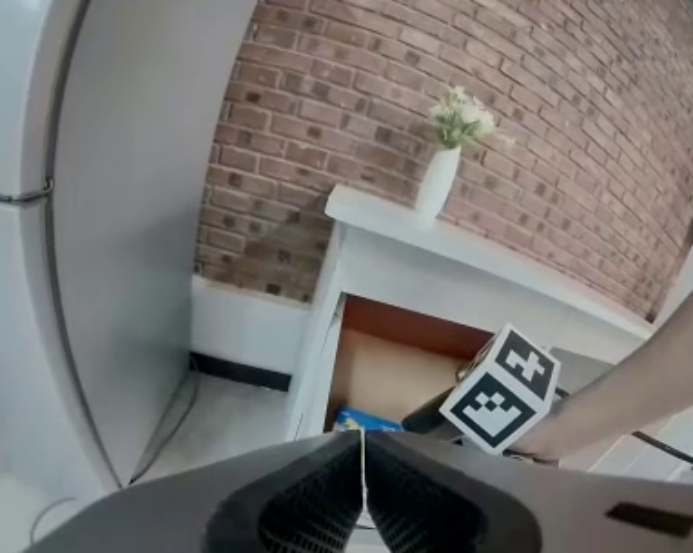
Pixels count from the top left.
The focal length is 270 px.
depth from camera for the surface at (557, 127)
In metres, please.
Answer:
0.724 m.
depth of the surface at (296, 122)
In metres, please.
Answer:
0.706 m.
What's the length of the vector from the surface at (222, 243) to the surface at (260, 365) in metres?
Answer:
0.448 m.
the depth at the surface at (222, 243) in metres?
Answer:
0.816 m.
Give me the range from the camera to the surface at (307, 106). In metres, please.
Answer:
0.691 m.
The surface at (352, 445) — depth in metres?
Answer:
0.092 m.
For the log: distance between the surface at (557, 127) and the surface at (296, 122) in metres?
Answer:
0.848 m.
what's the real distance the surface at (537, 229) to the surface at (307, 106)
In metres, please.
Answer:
0.861 m.
